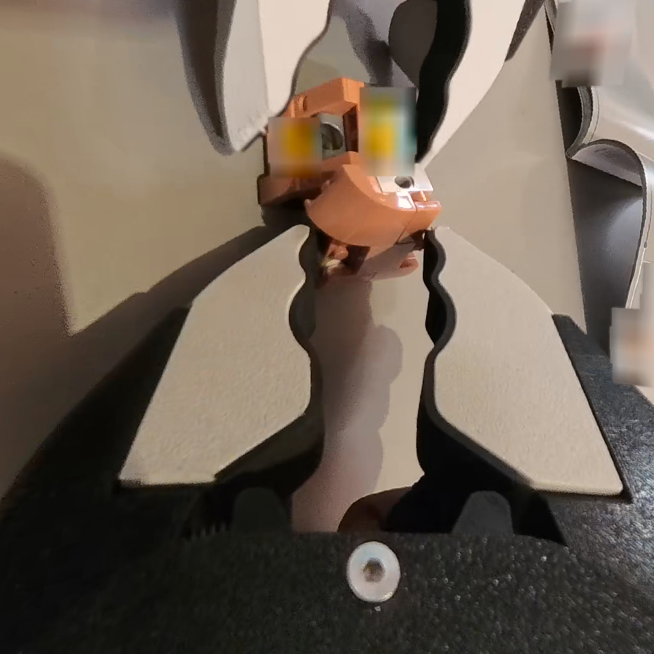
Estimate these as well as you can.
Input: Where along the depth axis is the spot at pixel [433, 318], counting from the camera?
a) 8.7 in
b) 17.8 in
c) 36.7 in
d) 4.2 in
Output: d
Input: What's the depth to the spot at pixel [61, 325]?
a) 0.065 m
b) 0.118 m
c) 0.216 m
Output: b
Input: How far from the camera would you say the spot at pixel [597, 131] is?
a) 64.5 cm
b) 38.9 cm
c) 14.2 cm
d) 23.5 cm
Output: d
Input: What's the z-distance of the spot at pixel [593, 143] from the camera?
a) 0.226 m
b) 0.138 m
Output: a
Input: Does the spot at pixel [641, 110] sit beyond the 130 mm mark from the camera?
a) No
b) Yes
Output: b
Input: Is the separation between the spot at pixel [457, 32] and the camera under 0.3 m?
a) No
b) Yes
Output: b
